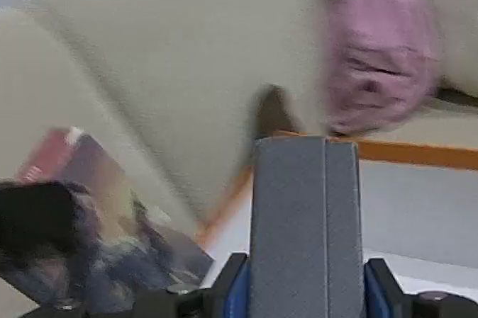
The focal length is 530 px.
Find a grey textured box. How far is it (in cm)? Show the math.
Location: (305, 255)
Endpoints: (247, 268), (362, 268)
Span in the image = 362 - 247 = 115 px
Real span ≈ 2.7 cm
Distance from the camera = focal length · real span / span in the image = 530 · 2.7 / 115 = 12.4 cm
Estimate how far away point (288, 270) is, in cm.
12.4
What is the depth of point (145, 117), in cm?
45.7
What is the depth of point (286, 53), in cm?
54.2
